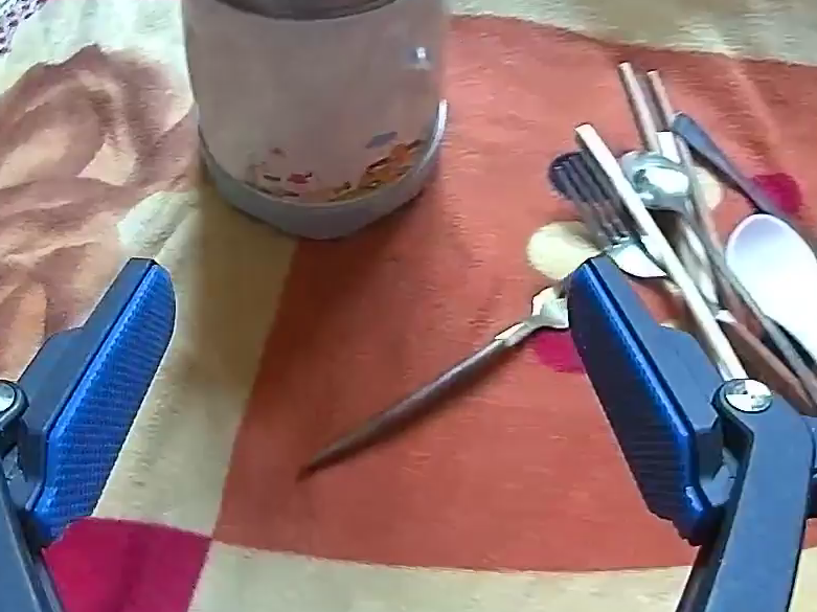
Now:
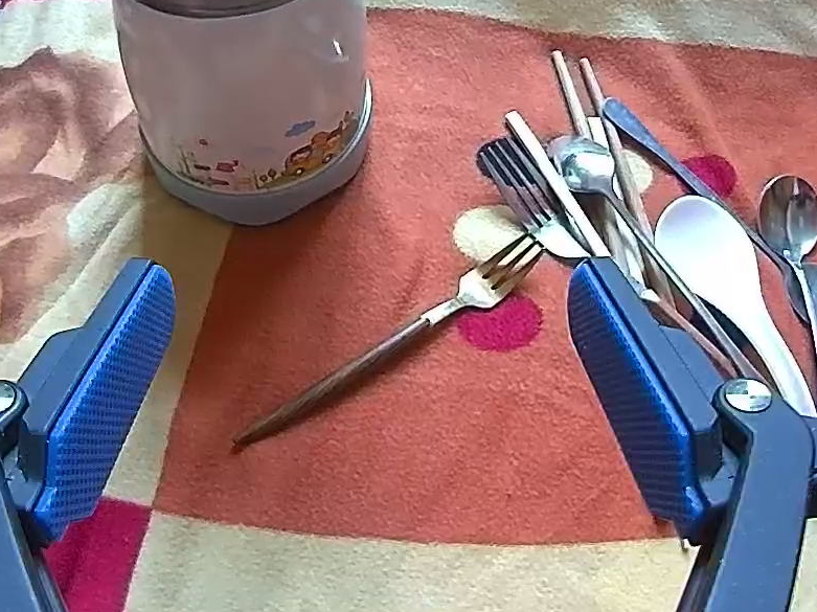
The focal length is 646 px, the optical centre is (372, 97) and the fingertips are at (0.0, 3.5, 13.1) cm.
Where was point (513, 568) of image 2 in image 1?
[586, 595]
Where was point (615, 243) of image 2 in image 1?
[689, 262]
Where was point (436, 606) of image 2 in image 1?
out of view
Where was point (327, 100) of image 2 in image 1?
[404, 109]
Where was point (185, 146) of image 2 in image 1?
[257, 155]
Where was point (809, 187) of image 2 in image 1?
out of view
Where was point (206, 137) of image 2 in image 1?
[281, 146]
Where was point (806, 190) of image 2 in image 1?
out of view
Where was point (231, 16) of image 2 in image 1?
[316, 18]
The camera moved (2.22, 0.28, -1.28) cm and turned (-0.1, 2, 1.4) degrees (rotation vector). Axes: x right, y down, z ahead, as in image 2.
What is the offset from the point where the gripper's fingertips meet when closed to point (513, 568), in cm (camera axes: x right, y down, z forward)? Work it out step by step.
Match in image 1: (586, 595)
Lens distortion: too large to triangulate
Estimated depth ≈ 18.1 cm
Right of the camera ≈ 5.0 cm
Down from the camera ≈ 16.8 cm
From the fingertips = (right, down, depth) - fingertips = (5.0, 16.8, 18.1) - (0.0, 3.5, 13.1) = (5.0, 13.3, 5.0) cm
Is that point where the fingertips would close? no
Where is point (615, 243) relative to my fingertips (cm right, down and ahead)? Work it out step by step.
Match in image 1: (689, 262)
Lens distortion: too large to triangulate
Estimated depth ≈ 26.6 cm
Right of the camera ≈ 10.7 cm
Down from the camera ≈ 6.4 cm
From the fingertips = (right, down, depth) - fingertips = (10.7, 6.4, 26.6) - (0.0, 3.5, 13.1) = (10.7, 2.9, 13.5) cm
Is that point where the fingertips would close? no
